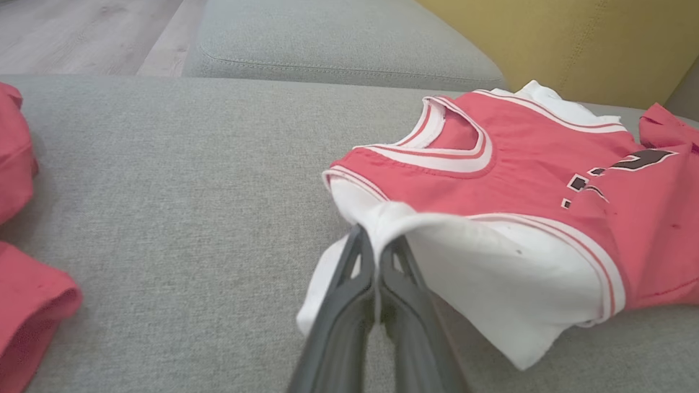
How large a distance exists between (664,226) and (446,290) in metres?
0.17

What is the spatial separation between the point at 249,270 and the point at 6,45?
1.61 m

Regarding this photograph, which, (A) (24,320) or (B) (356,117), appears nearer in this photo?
(A) (24,320)

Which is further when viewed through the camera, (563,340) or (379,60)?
(379,60)

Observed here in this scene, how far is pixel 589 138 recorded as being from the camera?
0.31 m

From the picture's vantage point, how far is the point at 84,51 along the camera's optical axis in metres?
1.25

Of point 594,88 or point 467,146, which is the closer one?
point 467,146

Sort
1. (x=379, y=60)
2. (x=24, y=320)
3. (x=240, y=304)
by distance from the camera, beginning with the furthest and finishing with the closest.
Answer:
(x=379, y=60) > (x=240, y=304) > (x=24, y=320)

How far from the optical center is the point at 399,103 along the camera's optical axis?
1.173 ft

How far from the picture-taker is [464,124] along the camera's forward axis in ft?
1.02

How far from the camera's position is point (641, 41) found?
1.794 feet

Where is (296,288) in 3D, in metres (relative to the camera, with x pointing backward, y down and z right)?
(-0.173, 0.045, -0.026)

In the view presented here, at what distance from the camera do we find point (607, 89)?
1.968 ft

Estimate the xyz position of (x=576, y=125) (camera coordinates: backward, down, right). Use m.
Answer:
(-0.331, -0.070, 0.223)

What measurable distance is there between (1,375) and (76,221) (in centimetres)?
8.5

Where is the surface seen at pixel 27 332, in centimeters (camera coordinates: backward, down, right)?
(-13.6, 5.2, -12.3)

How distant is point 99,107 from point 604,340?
0.38m

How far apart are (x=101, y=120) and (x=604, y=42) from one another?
27.26 inches

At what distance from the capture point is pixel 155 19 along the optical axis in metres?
1.60

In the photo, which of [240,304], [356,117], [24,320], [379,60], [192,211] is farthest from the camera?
[379,60]

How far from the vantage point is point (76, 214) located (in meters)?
0.19

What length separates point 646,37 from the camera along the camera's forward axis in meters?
0.54

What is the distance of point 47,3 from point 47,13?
15.2 centimetres
